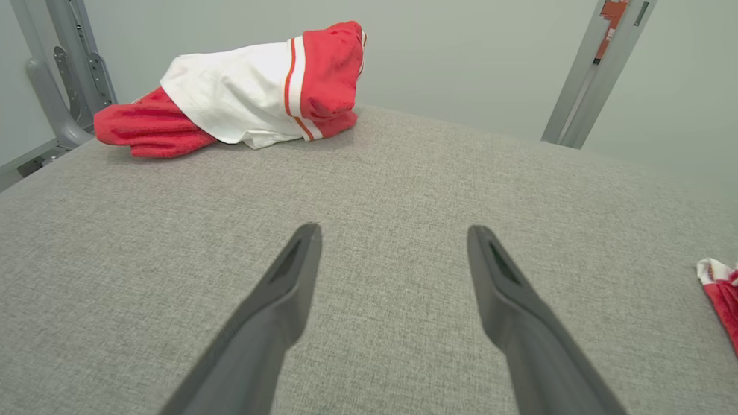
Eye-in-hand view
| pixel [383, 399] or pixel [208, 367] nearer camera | Pixel [208, 367]. |
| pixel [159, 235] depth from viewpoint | 8.9 inches. |
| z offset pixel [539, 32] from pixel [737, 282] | 15.1 inches. |
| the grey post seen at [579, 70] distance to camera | 24.1 inches. |
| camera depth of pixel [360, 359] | 6.9 inches. |
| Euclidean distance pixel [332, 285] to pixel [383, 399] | 2.6 inches. |
